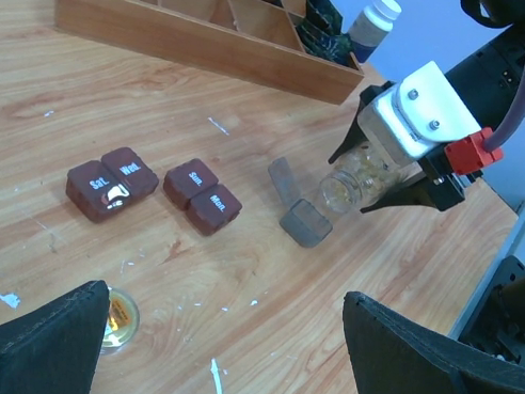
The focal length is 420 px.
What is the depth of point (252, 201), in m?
0.375
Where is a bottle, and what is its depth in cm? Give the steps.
Position in the image: (372, 25)
Edges: (358, 16), (383, 36)
Apparent size = sqrt((383 - 358)**2 + (36 - 16)**2) = 32 px
Actual size ~ 4.5 cm
Distance from the camera = focal length * actual size / apparent size = 420 * 4.5 / 32 = 59.1 cm
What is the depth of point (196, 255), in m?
0.317
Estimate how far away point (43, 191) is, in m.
0.289
